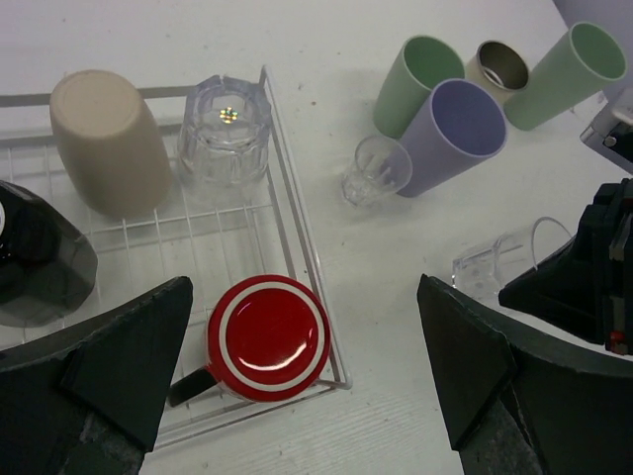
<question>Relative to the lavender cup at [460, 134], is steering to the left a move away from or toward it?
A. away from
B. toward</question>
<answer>A</answer>
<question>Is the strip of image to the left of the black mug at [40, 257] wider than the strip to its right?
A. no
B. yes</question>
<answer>A</answer>
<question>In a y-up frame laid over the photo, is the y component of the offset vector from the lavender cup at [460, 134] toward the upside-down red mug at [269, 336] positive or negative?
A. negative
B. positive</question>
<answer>A</answer>
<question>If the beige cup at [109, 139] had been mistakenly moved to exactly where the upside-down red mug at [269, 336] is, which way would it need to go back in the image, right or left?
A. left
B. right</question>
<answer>A</answer>
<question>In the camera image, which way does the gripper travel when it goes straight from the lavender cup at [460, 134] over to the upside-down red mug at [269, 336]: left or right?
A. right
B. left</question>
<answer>B</answer>
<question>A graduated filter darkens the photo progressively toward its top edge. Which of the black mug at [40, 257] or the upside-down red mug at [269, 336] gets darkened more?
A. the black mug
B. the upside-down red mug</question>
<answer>A</answer>
